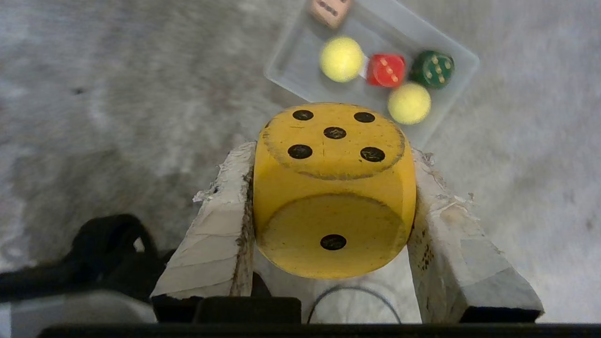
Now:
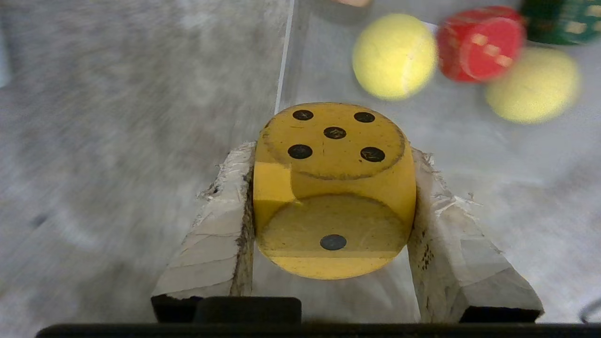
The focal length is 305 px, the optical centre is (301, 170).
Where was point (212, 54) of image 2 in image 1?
[248, 28]
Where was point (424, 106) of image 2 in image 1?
[355, 104]
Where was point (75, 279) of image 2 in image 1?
[78, 148]
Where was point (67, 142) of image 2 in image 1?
[139, 44]
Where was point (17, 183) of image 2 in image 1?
[90, 58]
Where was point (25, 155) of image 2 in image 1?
[108, 42]
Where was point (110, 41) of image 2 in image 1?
[198, 0]
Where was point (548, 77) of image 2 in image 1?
[415, 96]
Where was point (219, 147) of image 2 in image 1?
[229, 83]
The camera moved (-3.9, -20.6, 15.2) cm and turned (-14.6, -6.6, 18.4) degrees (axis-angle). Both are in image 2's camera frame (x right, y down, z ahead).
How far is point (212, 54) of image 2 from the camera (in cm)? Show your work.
In image 1: (248, 28)
Lens distortion: small
Without the rotation = (248, 28) rotated by (14.6, 6.6, -18.4) degrees = (217, -52)
Shift in y = -52 − 54 = -106 px
Pixels from centre = -52 − 170 = -222 px
Depth = (focal length × move down − pixels from centre × move ahead) ÷ shift = (305 × (-20.6) − (-222) × 15.2) ÷ (-106) = (-6283 − (-3374.4)) ÷ (-106) = -2908.6 ÷ (-106) = 27.4 cm
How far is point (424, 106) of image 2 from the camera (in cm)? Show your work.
In image 1: (355, 104)
Lens distortion: small
Without the rotation = (355, 104) rotated by (14.6, 6.6, -18.4) degrees = (359, -8)
Shift in y = -8 − 106 = -114 px
Pixels from centre = -8 − 170 = -178 px
Depth = (focal length × move down − pixels from centre × move ahead) ÷ shift = (305 × (-20.6) − (-178) × 15.2) ÷ (-114) = (-6283 − (-2705.6)) ÷ (-114) = -3577.4 ÷ (-114) = 31.4 cm
